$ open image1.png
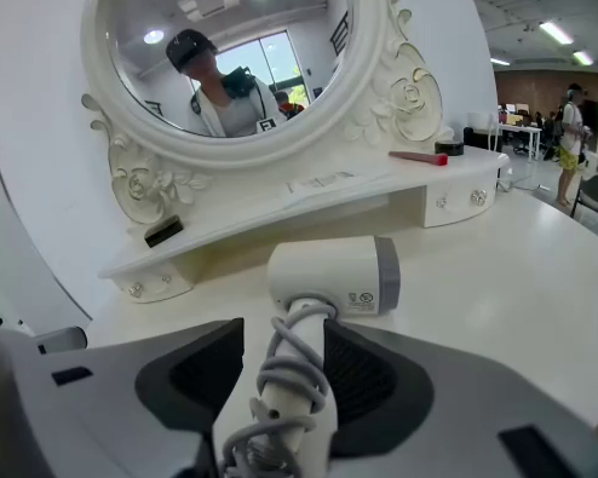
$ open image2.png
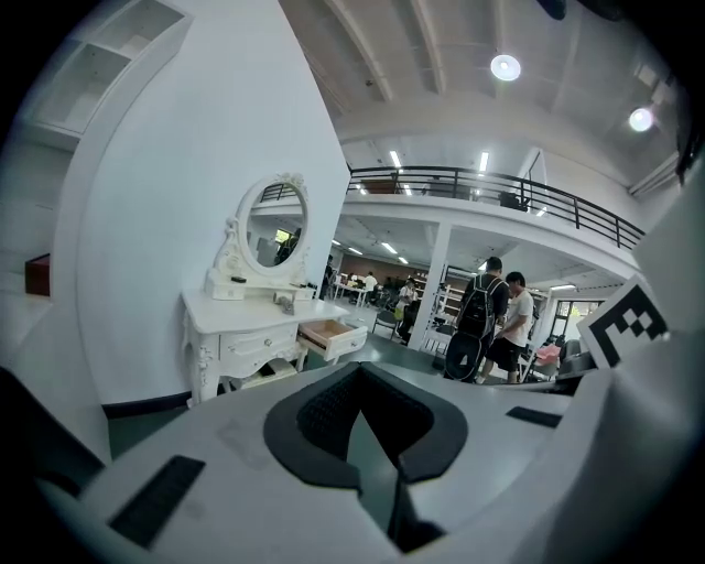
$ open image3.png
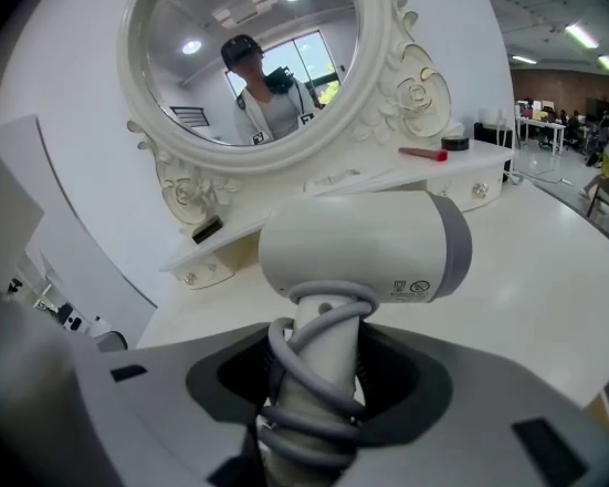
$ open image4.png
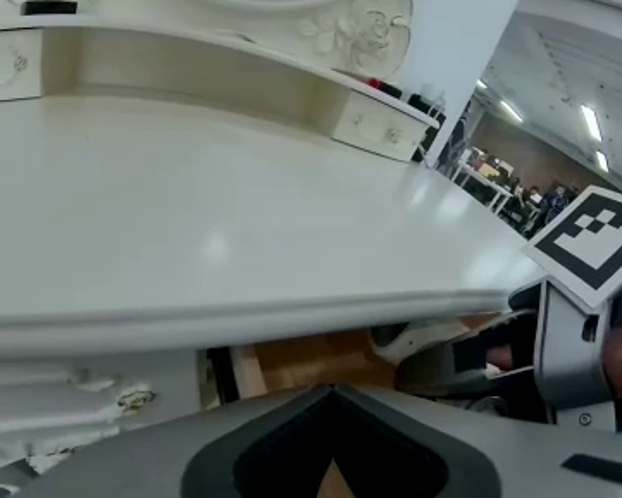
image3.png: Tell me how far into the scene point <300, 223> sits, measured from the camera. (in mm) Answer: 90 mm.
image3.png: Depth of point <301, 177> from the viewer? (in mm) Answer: 313 mm.
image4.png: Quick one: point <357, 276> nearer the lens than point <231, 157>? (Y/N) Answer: Y.
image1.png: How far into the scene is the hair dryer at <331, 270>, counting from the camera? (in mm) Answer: 148 mm.
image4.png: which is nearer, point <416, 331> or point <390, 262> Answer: Point <390, 262>.
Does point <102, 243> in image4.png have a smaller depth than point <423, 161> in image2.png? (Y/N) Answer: Y.
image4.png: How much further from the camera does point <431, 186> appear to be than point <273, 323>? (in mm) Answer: 275 mm.
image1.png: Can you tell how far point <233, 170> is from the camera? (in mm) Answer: 278 mm.
